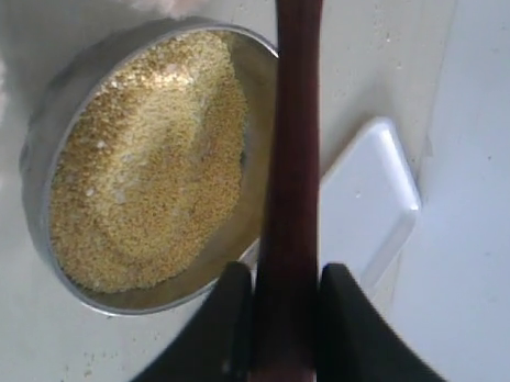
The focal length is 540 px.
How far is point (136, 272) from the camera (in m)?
0.25
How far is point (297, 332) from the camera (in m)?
0.10
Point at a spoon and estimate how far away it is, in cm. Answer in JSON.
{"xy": [281, 379], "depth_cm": 10.4}
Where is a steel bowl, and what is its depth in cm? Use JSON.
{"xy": [74, 88], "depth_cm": 19.7}
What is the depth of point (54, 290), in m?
0.28
